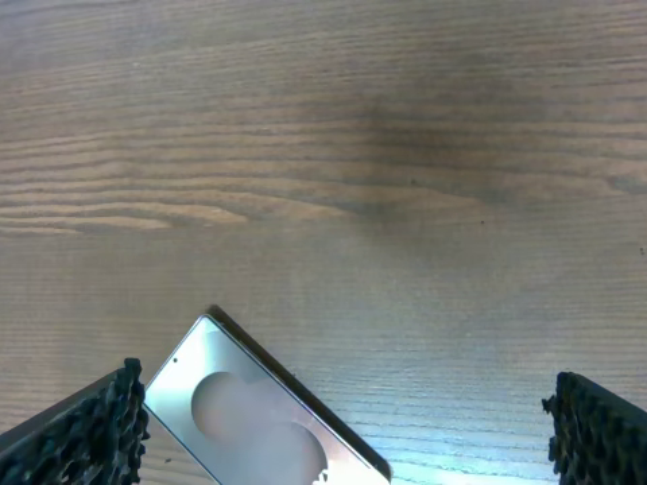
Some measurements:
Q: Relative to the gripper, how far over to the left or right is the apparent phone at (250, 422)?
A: 7.0 centimetres to the left.
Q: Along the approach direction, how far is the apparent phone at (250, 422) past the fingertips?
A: Around 13.1 centimetres.
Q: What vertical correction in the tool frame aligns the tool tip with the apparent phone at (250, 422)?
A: 15.5 centimetres down.
